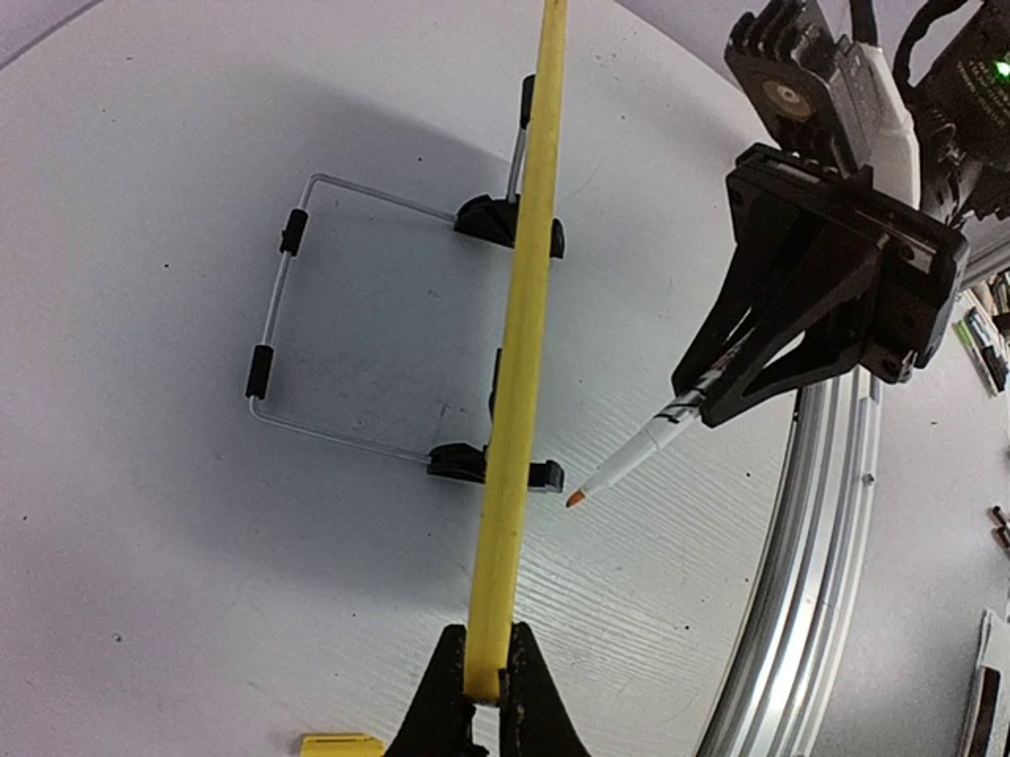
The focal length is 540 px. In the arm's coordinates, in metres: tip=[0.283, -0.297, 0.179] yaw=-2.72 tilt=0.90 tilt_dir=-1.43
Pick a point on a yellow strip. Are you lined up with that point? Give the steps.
Yellow strip: pixel (496, 571)
Going straight down, the gripper lands at: (377, 605)
Offset right in the image ≈ -0.011 m, ignoring height (the point only appears right of the landing spot because of the viewpoint)
Offset up in the image ≈ 0.013 m
Image right, in the arm's axes = (cos(yaw), sin(yaw)) = (cos(-2.72), sin(-2.72)) = (-0.912, -0.409)
Image up, in the arm's axes = (-sin(yaw), cos(yaw)) = (0.409, -0.912)
Move = offset right · image right + offset up · image up = -0.011 · (-0.912, -0.409) + 0.013 · (0.409, -0.912) = (0.015, -0.007) m
Target = tip + move = (0.283, -0.297) + (0.015, -0.007) = (0.298, -0.304) m
Length of the move = √(0.015² + (-0.007)²) = 0.017 m
Lined up (within 0.02 m)? 0.017 < 0.02, so yes
